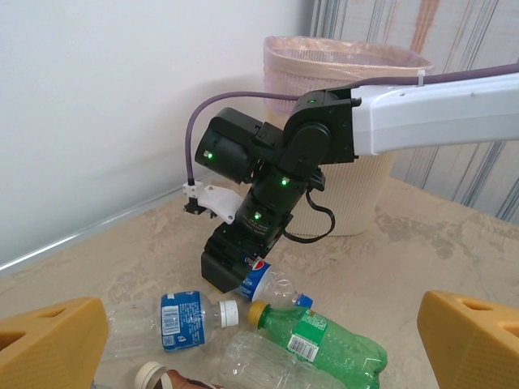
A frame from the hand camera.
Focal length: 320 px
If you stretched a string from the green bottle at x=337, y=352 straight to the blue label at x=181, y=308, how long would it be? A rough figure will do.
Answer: 18 cm
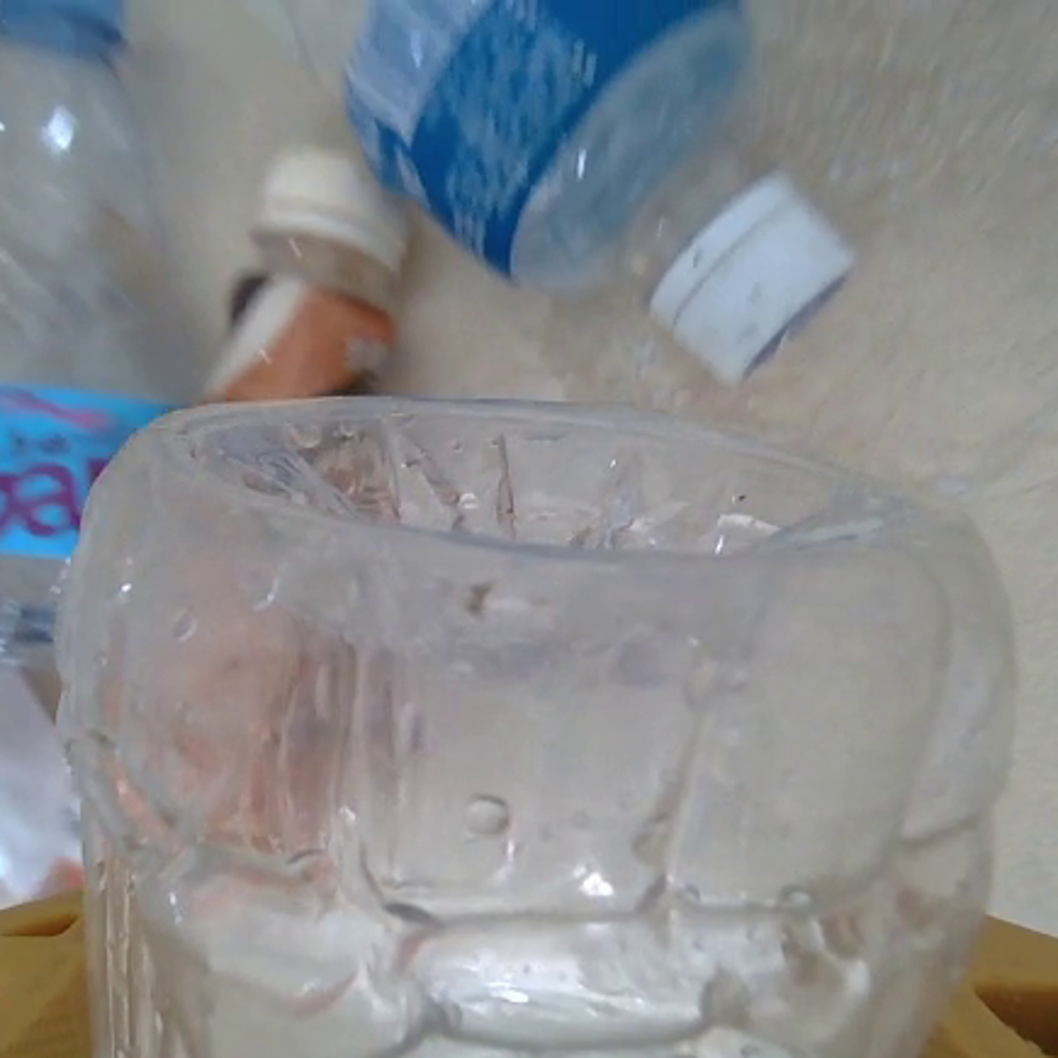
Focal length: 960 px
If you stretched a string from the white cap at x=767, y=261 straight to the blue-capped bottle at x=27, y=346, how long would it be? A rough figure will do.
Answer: 16 cm
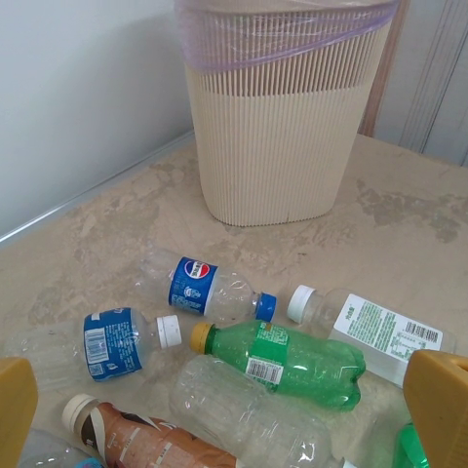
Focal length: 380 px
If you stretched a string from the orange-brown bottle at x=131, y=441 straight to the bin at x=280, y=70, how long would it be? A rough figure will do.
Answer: 37 cm
